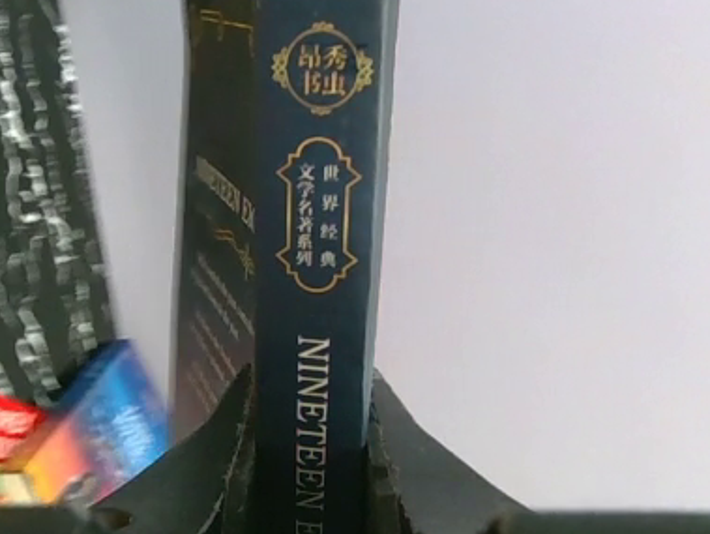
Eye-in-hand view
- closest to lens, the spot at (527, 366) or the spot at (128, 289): spot at (527, 366)
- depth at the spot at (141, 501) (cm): 8.0
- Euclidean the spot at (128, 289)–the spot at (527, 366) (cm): 41.5
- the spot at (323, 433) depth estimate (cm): 10.0
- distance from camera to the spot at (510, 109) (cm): 65.6
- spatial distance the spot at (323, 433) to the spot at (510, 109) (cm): 59.7
